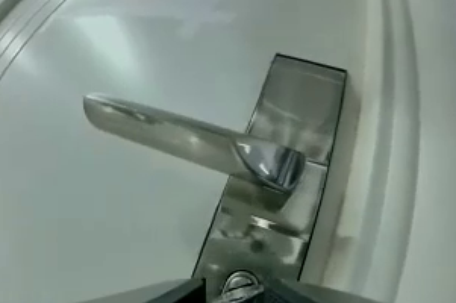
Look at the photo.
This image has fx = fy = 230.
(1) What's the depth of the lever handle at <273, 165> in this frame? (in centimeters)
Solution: 10.1
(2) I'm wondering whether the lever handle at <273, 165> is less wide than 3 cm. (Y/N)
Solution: Y
